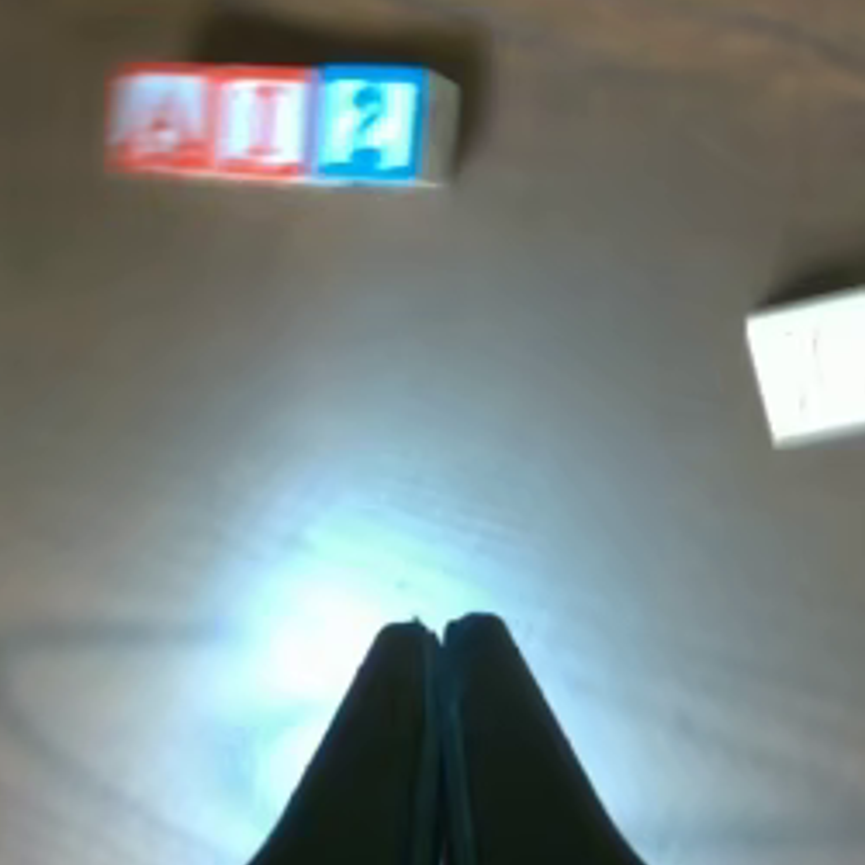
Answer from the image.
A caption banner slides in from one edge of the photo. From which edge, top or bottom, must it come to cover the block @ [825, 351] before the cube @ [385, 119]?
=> bottom
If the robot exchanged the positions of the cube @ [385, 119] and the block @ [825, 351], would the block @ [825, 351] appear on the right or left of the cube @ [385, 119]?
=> left
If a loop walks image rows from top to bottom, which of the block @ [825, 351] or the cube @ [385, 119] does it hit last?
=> the block
